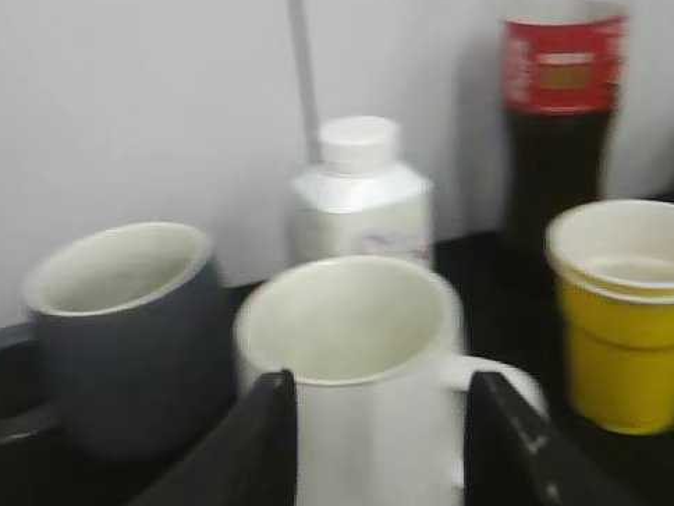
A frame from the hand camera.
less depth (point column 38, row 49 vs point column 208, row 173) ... point column 38, row 49
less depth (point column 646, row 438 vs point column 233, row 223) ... point column 646, row 438
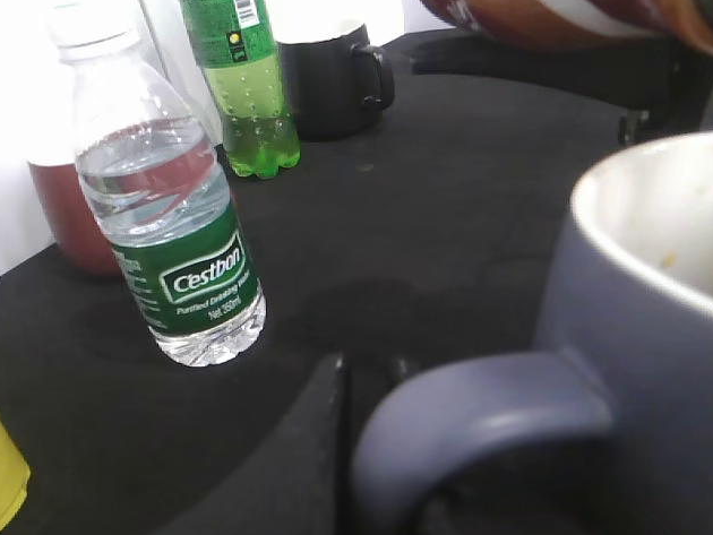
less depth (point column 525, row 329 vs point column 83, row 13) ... point column 83, row 13
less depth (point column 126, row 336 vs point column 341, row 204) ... point column 126, row 336
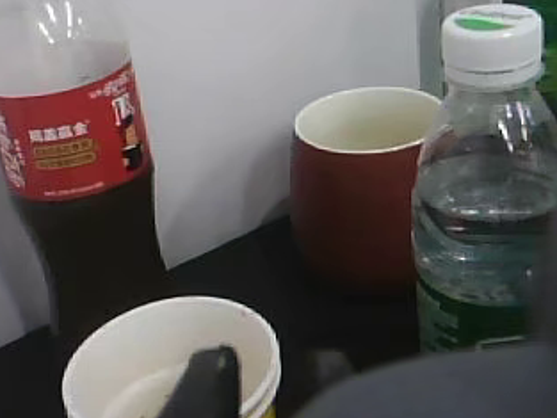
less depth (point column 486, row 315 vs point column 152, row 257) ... point column 486, row 315
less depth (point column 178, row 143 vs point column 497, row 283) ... point column 497, row 283
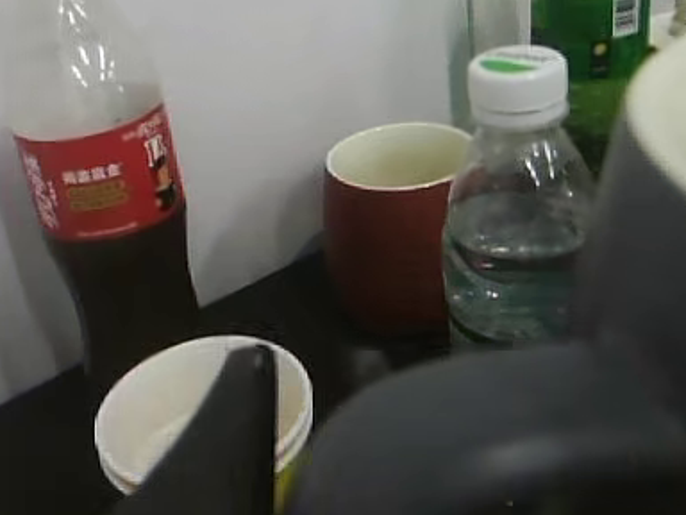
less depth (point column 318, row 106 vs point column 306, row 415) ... point column 306, row 415
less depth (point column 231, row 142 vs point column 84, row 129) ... point column 84, row 129
